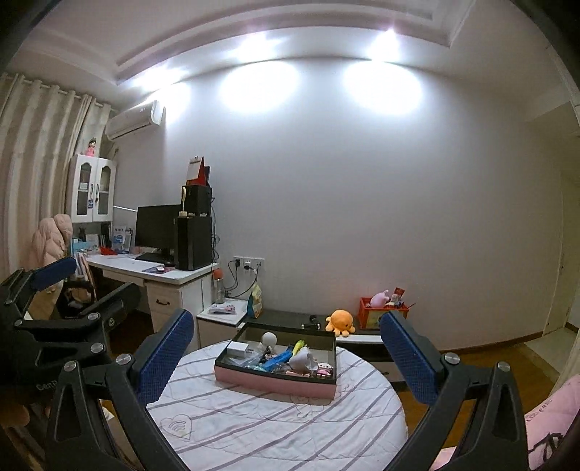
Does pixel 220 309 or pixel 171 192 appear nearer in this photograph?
pixel 220 309

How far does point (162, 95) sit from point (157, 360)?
8.717 ft

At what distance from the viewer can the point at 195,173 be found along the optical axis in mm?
1419

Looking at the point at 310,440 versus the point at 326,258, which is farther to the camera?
the point at 326,258

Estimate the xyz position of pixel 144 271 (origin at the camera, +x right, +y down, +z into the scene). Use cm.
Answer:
(-94.6, 15.5, 128.5)

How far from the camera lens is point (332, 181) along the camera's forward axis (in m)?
1.512

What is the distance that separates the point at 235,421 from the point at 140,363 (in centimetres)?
38.5

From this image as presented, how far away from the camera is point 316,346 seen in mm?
624

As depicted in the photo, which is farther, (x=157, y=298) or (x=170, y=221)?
(x=170, y=221)

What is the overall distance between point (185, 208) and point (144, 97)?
178.9 cm

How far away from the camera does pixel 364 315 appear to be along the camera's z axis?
1.360m

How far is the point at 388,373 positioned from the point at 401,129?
5.716 ft

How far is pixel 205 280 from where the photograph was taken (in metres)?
1.513

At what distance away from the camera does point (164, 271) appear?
4.342ft

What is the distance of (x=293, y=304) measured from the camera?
5.420 ft

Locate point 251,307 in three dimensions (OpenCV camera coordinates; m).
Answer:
(-0.235, 0.411, 1.504)

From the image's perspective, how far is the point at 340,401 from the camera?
39.5 cm

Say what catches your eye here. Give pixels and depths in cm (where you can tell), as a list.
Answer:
- air conditioner [134,118]: 161.1 cm
- desk [160,278]: 121.6 cm
- white figurine [269,341]: 56.1 cm
- plain white wall [363,217]: 150.1 cm
- white cabinet [92,188]
- floor [489,362]
